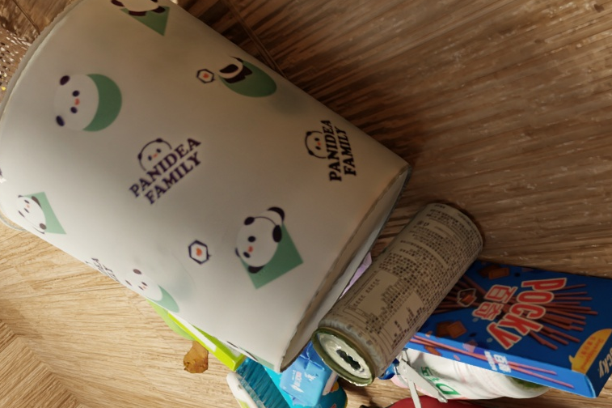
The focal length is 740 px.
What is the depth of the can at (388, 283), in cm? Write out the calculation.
Edges: (465, 213), (334, 371)
Physical size ≈ 15.3 cm
Apparent size = √((465 − 334)² + (371 − 213)²) = 205 px
Depth = focal length × physical size / apparent size = 740 × 15.3 / 205 = 55.2 cm
